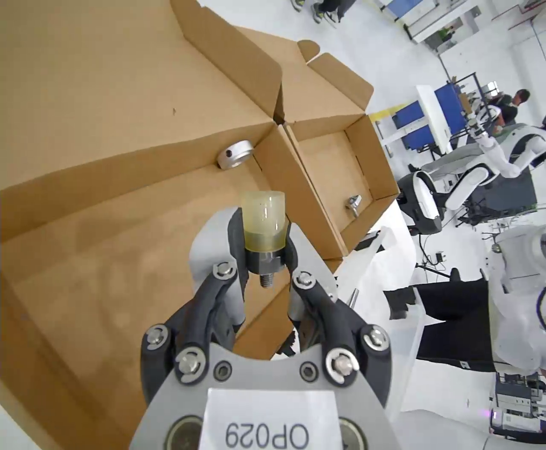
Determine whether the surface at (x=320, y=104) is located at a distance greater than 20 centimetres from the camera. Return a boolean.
true
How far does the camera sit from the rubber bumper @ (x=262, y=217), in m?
roughly 0.109 metres
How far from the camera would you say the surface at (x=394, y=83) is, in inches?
roughly 123.0 inches
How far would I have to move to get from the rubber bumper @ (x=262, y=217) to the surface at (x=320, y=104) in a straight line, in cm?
roughly 35.6 centimetres
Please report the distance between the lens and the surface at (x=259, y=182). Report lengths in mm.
roughly 310 millimetres
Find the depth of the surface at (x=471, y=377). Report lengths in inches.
roughly 114.4 inches
